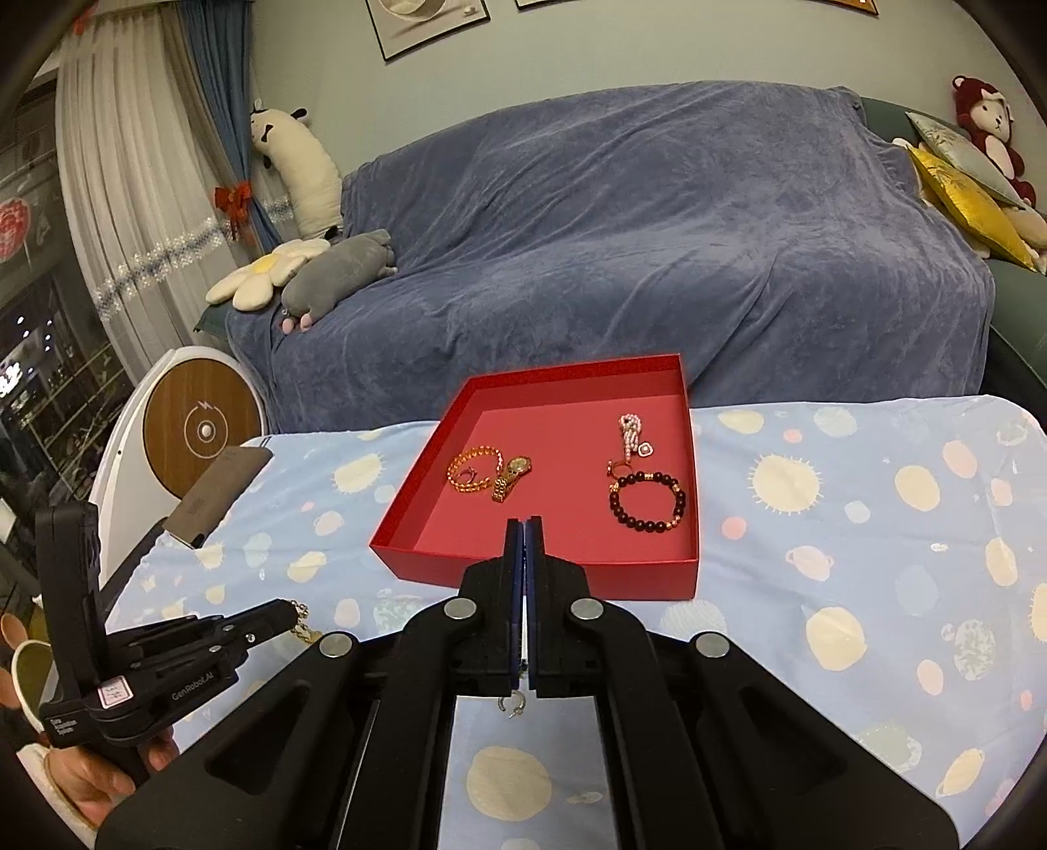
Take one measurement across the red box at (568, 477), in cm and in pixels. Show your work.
Actual size ≈ 25.1 cm
Edges: (406, 477), (695, 477)
Apparent size = 695 - 406 = 289 px
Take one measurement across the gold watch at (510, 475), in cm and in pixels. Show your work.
Actual size ≈ 5.3 cm
Edges: (491, 497), (527, 457)
Apparent size = sqrt((527 - 491)^2 + (497 - 457)^2) = 54 px
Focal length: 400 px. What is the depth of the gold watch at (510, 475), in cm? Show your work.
Distance = focal length * actual size / apparent size = 400 * 5.3 / 54 = 39.3 cm
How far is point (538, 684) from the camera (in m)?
0.067
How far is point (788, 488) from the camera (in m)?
0.278
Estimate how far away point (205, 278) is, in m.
1.203
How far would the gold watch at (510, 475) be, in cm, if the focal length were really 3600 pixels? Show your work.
Distance = focal length * actual size / apparent size = 3600 * 5.3 / 54 = 353.3 cm
